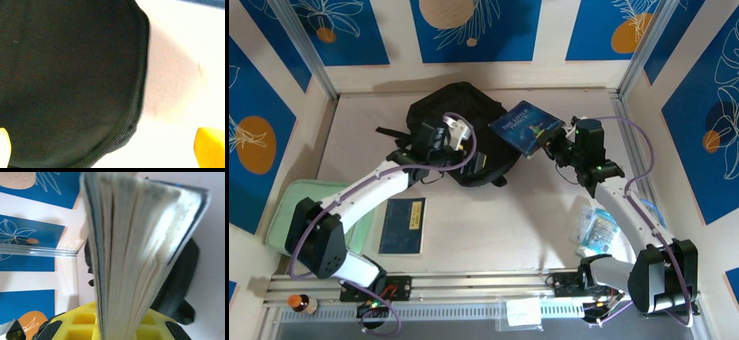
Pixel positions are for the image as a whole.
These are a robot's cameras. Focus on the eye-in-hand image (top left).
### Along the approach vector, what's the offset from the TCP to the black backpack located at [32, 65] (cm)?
14.4 centimetres

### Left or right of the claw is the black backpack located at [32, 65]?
left

